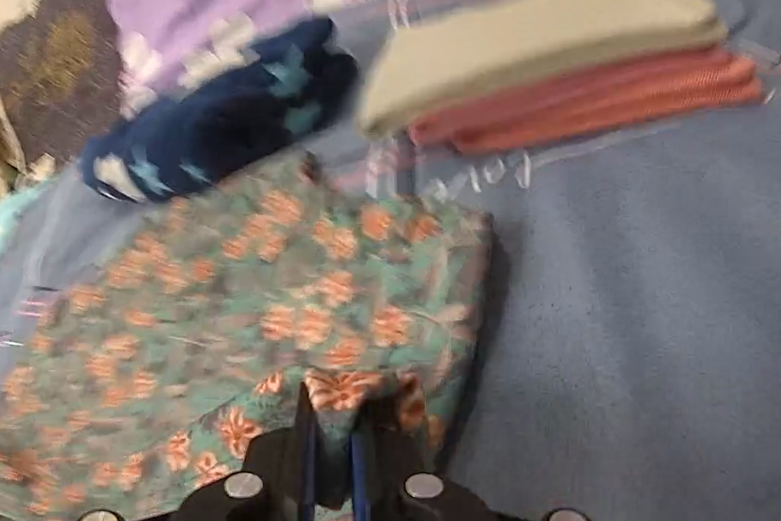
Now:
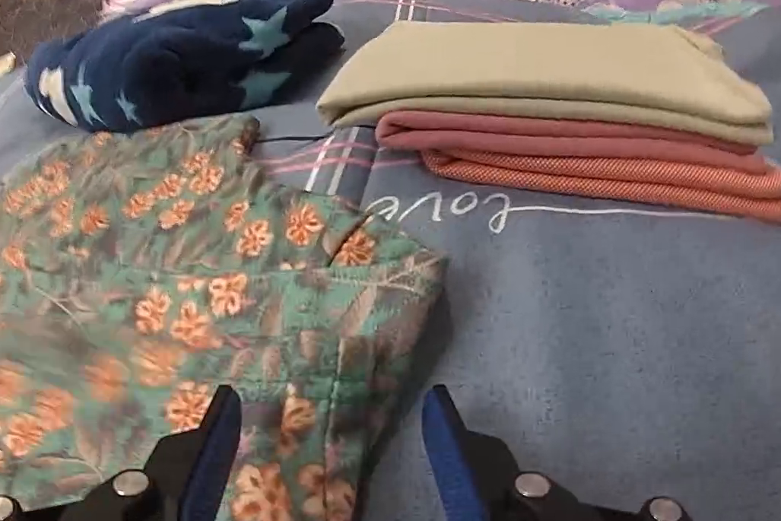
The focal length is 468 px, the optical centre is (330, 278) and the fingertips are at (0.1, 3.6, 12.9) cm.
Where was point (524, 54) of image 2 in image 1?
[506, 31]
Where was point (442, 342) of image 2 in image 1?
[506, 277]
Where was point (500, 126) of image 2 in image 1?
[505, 100]
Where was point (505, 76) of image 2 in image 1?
[496, 55]
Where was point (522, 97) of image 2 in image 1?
[514, 70]
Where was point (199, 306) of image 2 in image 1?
[318, 305]
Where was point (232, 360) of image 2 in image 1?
[357, 336]
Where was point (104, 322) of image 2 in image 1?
[240, 343]
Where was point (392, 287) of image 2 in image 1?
[458, 245]
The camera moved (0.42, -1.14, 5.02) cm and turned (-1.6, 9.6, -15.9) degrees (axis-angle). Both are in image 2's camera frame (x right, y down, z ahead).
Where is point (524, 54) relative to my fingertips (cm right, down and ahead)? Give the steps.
Match in image 1: (506, 31)
Lens distortion: too large to triangulate
Depth ~ 18.5 cm
Right of the camera ~ 9.0 cm
Down from the camera ~ -10.4 cm
Offset = (right, down, depth) - fingertips = (9.0, -10.4, 18.5) - (0.1, 3.6, 12.9) = (8.9, -14.0, 5.6) cm
Between the fingers? no
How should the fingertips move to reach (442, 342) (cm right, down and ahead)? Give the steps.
Match in image 1: (506, 277)
Lens distortion: small
Without the rotation = (506, 277) rotated by (1.6, -9.6, 15.9) degrees = (418, 300)
Shift in y = 300 - 342 = -42 px
Pixels from centre = 300 - 278 = 22 px
Depth = (focal length * move down - pixels from centre * move ahead) / shift = (468 * (-1.14) - 22 * 5.02) / (-42) = (-533.52 - 110.44) / (-42) = -643.96 / (-42) = 15.3 cm
Right of the camera ~ 3.8 cm
Down from the camera ~ 2.2 cm
Offset = (right, down, depth) - fingertips = (3.8, 2.2, 15.3) - (0.1, 3.6, 12.9) = (3.7, -1.4, 2.4) cm
Between the fingers? no
